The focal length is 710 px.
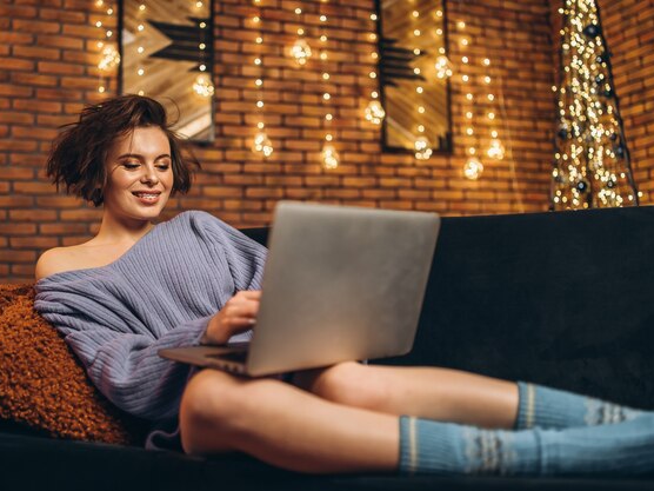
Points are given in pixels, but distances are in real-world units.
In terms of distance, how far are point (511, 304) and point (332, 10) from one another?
10.9ft

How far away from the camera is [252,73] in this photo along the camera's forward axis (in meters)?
4.32

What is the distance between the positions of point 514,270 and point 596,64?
2.49 m

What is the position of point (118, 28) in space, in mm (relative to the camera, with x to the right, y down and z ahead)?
(-1195, -1239, 4045)

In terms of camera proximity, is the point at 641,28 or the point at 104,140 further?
the point at 641,28

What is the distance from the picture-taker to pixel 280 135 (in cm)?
437

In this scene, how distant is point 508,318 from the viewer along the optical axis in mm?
1696

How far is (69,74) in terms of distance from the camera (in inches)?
155

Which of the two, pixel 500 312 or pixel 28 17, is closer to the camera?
pixel 500 312

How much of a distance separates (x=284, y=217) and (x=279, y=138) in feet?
11.5

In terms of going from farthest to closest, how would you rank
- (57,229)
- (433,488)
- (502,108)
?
(502,108) → (57,229) → (433,488)

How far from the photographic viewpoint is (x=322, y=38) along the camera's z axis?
177 inches

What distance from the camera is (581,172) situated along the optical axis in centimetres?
383

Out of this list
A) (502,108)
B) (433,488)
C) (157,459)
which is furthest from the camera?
(502,108)

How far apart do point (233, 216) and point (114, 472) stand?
3090 mm

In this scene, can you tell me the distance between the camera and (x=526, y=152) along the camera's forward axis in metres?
5.06

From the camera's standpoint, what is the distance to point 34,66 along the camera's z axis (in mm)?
3867

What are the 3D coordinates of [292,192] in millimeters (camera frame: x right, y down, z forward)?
(-215, -328, 4368)

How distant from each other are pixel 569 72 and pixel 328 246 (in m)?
3.29

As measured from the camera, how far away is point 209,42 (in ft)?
13.9

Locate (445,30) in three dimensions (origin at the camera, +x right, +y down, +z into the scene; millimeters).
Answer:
(805, -1465, 4801)

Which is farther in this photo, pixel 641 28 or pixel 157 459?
pixel 641 28

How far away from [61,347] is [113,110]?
28.3 inches
